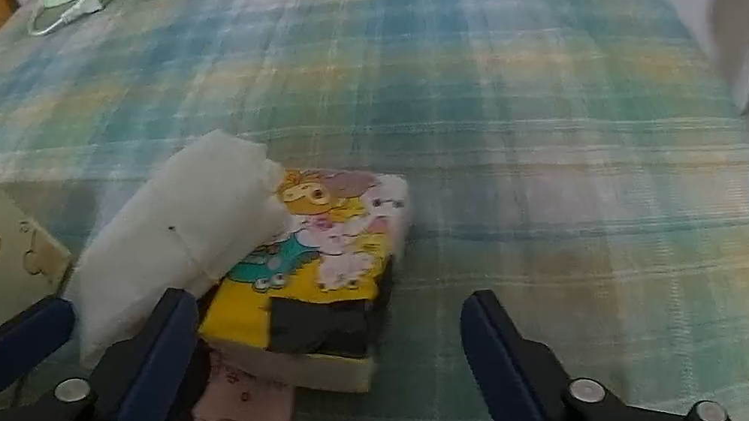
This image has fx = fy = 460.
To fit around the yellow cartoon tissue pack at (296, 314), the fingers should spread 0.05 m.
